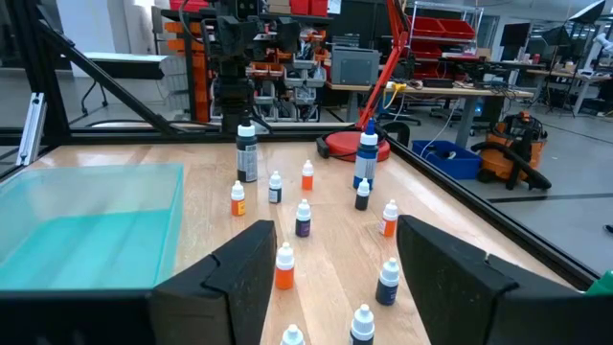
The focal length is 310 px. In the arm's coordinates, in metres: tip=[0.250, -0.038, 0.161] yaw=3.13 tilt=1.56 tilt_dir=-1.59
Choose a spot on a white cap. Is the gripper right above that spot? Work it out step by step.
White cap: at (362, 324)
Spot straight below the gripper: below the picture
Gap right in the picture ≈ 0.036 m
Gap up in the picture ≈ 0.079 m
Picture right, in the arm's axes = (cos(yaw), sin(yaw)) = (cos(3.13), sin(3.13)) = (-1.000, 0.012)
Picture up, in the arm's axes = (-sin(yaw), cos(yaw)) = (-0.012, -1.000)
Move = gap right × picture right + gap up × picture up = 0.036 × (-1.000, 0.012) + 0.079 × (-0.012, -1.000) = (-0.037, -0.079) m
Target = tip + move = (0.250, -0.038) + (-0.037, -0.079) = (0.213, -0.117) m
Distance to move = √((-0.037)² + (-0.079)²) = 0.087 m
Lined up (within 0.02 m)? 0.087 ≥ 0.02, so no
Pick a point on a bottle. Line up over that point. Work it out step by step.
Bottle: at (390, 272)
Spot straight below the gripper: below the picture
Gap right in the picture ≈ 0.072 m
Gap up in the picture ≈ 0.141 m
Picture right, in the arm's axes = (cos(yaw), sin(yaw)) = (cos(3.13), sin(3.13)) = (-1.000, 0.012)
Picture up, in the arm's axes = (-sin(yaw), cos(yaw)) = (-0.012, -1.000)
Move = gap right × picture right + gap up × picture up = 0.072 × (-1.000, 0.012) + 0.141 × (-0.012, -1.000) = (-0.074, -0.140) m
Target = tip + move = (0.250, -0.038) + (-0.074, -0.140) = (0.176, -0.178) m
Distance to move = √((-0.074)² + (-0.140)²) = 0.158 m
Already lined up (within 0.02 m)? 0.158 ≥ 0.02, so no
